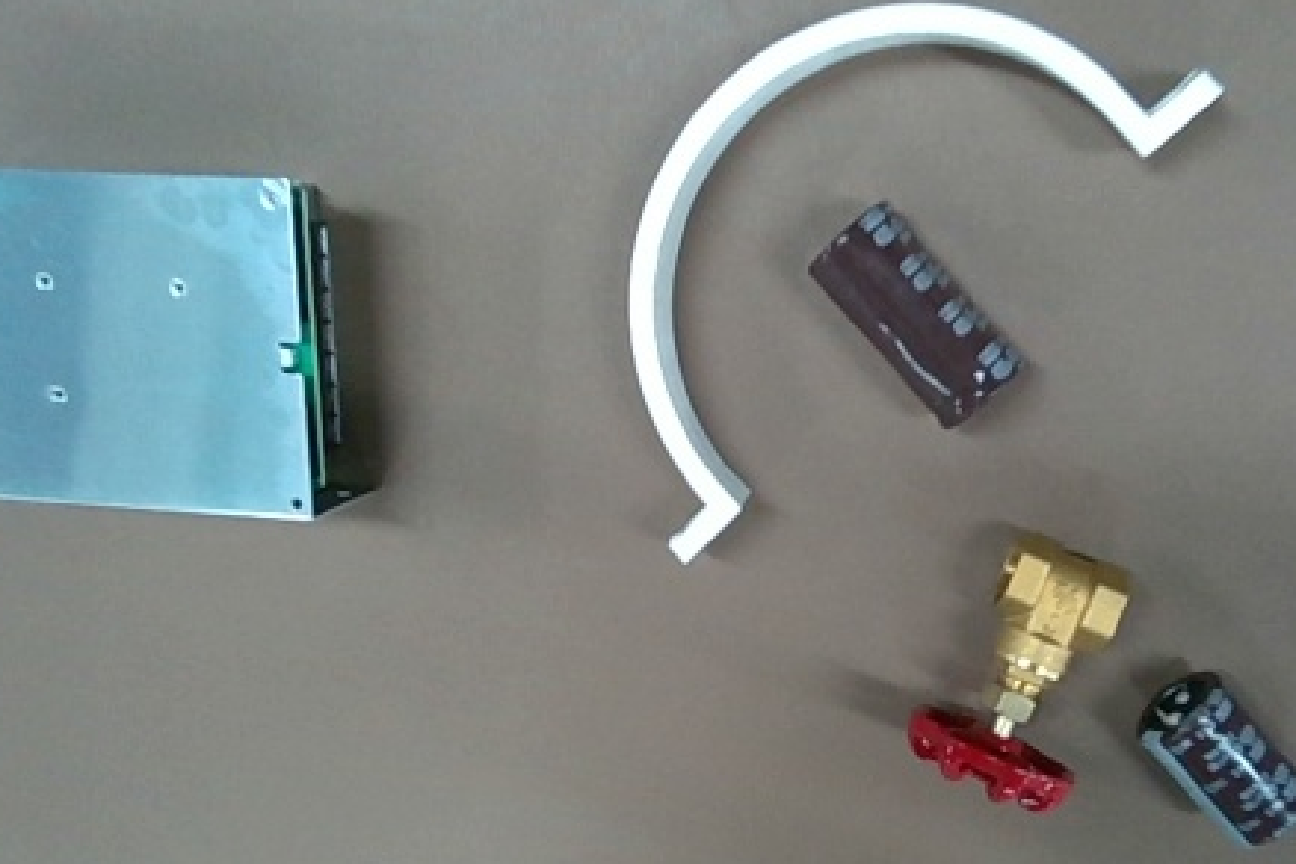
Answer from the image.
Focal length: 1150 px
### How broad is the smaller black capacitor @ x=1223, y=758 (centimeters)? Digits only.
3.1

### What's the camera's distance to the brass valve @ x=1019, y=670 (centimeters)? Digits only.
33.5

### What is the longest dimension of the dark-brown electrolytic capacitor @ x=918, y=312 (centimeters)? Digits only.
6.1

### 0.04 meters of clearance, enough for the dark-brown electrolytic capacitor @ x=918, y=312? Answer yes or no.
Yes

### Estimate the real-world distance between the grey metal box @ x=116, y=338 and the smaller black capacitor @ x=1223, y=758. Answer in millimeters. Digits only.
346

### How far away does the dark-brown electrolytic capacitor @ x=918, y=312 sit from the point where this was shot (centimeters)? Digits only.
31.5

